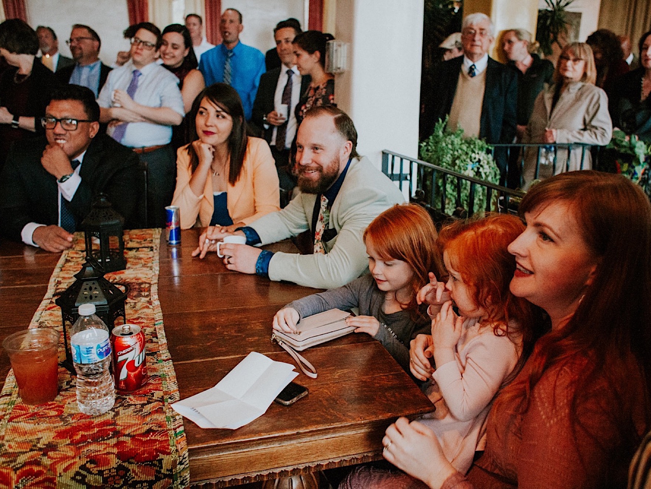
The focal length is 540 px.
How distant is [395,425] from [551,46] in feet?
26.7

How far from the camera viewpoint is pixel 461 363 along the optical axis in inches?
50.3

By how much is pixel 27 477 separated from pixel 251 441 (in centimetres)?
37

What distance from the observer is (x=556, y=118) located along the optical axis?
4216 mm

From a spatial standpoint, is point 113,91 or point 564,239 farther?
point 113,91

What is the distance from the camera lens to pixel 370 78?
361 cm

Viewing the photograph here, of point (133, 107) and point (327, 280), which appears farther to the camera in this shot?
point (133, 107)

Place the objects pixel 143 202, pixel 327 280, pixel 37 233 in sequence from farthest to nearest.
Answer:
pixel 143 202 → pixel 37 233 → pixel 327 280

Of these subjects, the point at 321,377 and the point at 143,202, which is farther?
the point at 143,202

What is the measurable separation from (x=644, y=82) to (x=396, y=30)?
2249mm

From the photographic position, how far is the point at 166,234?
254cm

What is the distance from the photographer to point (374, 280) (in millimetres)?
1778

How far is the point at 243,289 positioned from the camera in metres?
1.83

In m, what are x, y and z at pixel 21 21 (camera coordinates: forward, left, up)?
(4.20, 2.35, 1.72)

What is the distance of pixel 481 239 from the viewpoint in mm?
1302

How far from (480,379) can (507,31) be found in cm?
480

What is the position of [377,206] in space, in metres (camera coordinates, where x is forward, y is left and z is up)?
(2.04, -0.20, 0.14)

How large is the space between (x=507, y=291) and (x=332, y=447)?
0.56m

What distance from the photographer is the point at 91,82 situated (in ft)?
14.6

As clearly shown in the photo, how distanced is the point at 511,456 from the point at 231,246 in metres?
1.30

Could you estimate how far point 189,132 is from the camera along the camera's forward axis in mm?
4226

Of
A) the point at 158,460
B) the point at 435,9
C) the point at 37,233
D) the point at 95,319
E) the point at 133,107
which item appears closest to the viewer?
the point at 158,460

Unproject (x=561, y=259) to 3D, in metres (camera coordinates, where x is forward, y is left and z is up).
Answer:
(1.02, -0.45, -0.03)
